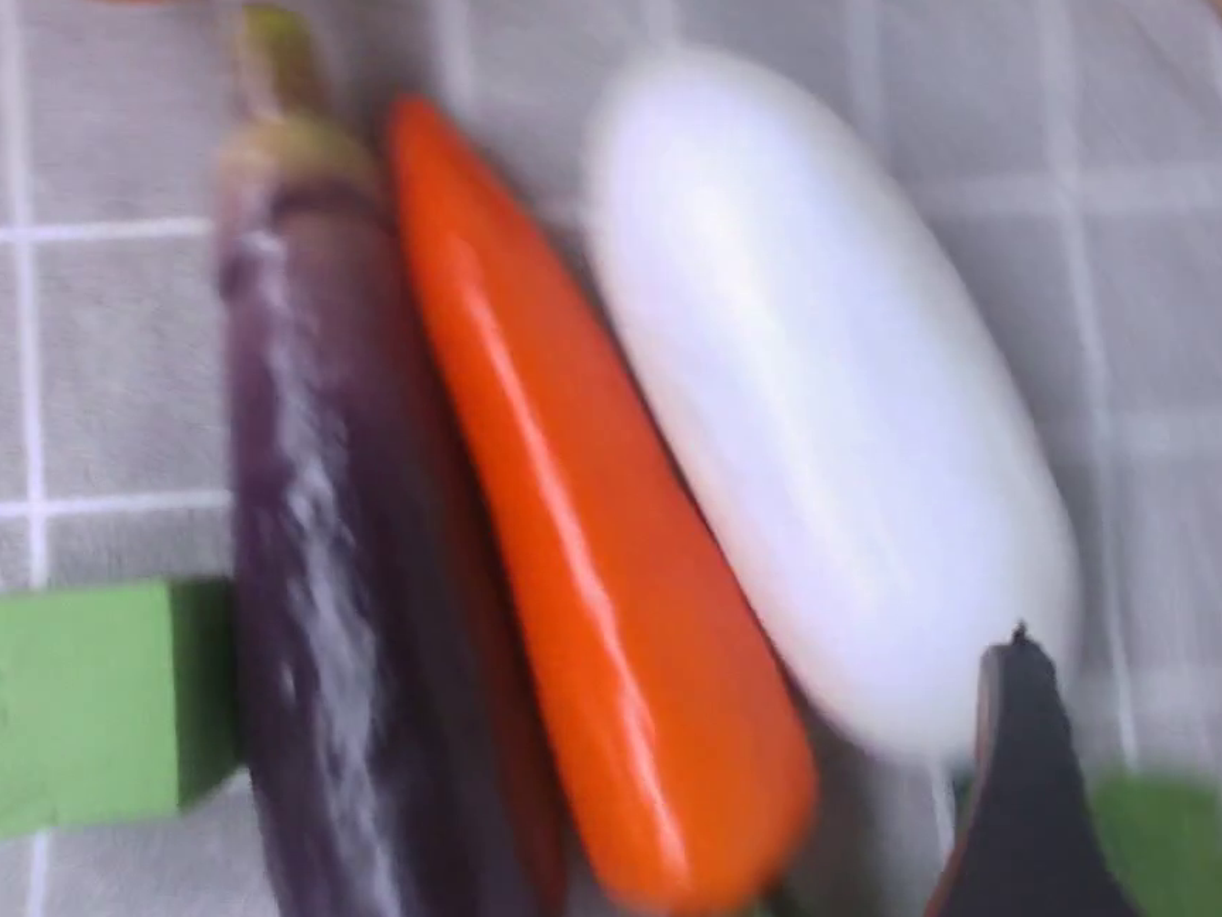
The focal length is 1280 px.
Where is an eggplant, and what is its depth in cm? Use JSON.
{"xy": [311, 537], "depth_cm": 20.6}
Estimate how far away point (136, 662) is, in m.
0.208
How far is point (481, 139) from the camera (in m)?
0.270
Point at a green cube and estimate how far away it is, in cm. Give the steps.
Pixel: (54, 704)
Endpoints: (68, 588), (92, 824)
Apparent span = sqrt((92 - 68)^2 + (824 - 588)^2) = 237 px
Real span: about 3.8 cm
Depth = focal length * real span / apparent span = 1280 * 3.8 / 237 = 20.5 cm
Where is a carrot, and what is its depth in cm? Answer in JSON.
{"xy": [580, 537], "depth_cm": 22.1}
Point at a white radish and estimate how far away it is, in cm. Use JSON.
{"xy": [819, 395], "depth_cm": 22.5}
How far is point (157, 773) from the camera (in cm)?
20.4
